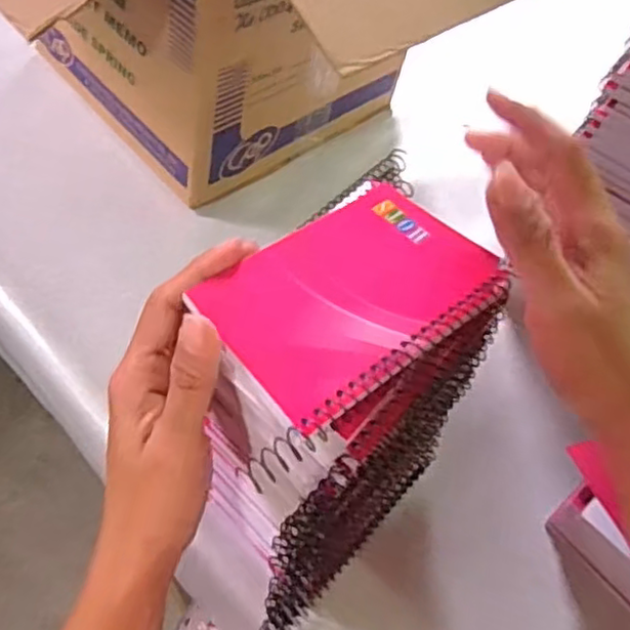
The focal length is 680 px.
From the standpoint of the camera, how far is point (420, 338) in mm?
305

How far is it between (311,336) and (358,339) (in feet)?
0.066

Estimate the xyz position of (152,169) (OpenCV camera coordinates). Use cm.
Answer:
(-15.7, -14.2, 62.3)

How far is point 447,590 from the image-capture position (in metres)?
0.487

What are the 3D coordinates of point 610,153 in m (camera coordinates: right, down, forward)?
(0.203, -0.117, 0.476)

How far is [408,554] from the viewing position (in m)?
0.496

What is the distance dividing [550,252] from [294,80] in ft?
1.208

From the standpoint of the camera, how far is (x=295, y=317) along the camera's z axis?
0.297m

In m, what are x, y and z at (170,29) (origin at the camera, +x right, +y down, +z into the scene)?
(-0.111, -0.220, 0.481)

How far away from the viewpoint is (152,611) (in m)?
0.320

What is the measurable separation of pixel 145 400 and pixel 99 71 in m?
0.420

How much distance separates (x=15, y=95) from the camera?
0.661 metres

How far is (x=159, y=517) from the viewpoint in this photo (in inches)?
11.55

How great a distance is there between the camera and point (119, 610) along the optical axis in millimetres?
302

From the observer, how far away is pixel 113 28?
535mm

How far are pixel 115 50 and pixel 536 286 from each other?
443mm
